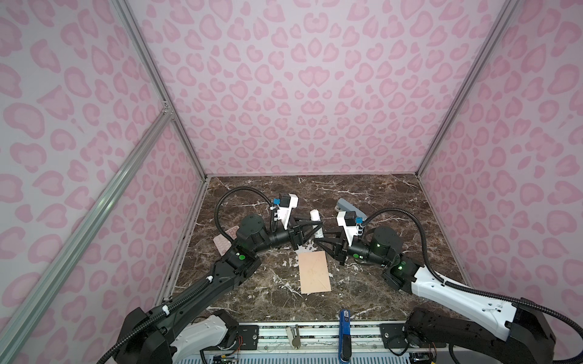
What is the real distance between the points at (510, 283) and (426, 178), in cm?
61.3
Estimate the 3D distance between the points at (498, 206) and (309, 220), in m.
0.687
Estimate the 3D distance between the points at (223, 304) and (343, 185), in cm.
76.4
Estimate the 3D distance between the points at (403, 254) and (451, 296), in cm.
14.1
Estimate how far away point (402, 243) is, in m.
0.544
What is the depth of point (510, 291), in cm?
75.4
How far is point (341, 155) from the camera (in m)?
1.184
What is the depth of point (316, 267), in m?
0.903
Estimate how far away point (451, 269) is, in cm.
89.4
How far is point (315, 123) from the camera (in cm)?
103.9
